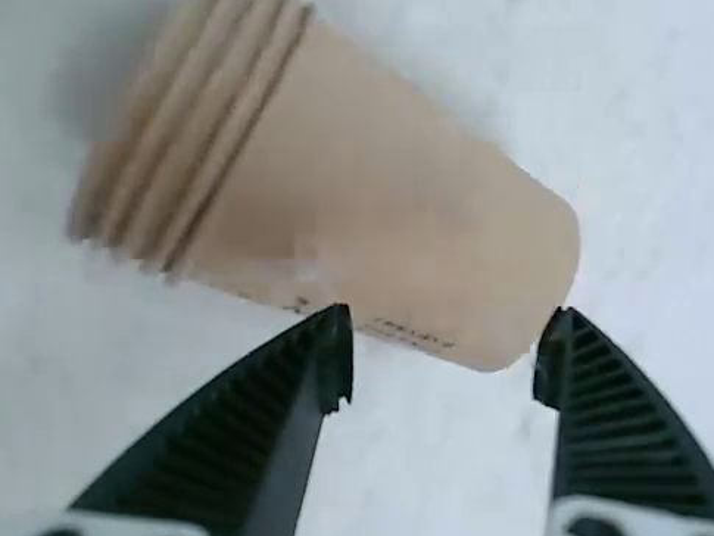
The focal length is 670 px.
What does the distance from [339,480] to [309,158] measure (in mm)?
126

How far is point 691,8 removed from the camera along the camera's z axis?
0.195 meters

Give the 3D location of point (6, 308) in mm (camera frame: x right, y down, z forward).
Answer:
(-105, 12, 203)

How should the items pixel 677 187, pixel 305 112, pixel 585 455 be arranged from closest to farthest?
pixel 585 455 < pixel 305 112 < pixel 677 187

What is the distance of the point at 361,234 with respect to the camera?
15.7cm

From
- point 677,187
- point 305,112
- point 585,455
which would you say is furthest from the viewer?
point 677,187

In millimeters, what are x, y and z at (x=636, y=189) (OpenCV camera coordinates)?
(87, -25, 208)

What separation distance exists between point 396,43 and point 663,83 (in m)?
0.082

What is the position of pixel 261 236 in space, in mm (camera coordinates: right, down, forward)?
(-22, -7, 151)

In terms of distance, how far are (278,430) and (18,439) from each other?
0.493 feet

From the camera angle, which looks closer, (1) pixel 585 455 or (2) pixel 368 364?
(1) pixel 585 455

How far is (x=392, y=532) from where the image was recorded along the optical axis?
23.7cm

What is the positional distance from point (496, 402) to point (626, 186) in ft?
0.269

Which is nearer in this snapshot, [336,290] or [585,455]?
[585,455]

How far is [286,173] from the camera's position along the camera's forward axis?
147 millimetres

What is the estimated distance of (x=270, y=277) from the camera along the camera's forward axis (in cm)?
15.6

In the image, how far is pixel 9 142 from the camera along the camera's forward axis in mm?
188

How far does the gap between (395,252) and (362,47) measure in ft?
0.218

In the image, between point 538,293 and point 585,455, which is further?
point 538,293

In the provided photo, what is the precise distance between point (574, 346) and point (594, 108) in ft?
0.359

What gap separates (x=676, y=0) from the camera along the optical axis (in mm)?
194

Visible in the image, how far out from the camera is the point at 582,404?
4.04 inches

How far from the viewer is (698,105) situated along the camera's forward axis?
20.3cm
